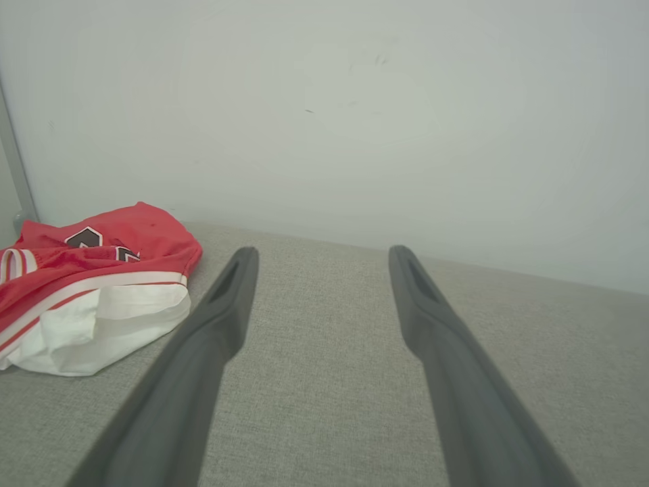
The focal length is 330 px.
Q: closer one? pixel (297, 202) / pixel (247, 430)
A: pixel (247, 430)
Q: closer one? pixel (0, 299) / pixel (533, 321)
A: pixel (0, 299)
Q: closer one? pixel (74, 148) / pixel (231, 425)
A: pixel (231, 425)
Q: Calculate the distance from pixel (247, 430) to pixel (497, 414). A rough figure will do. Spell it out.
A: twenty-two centimetres
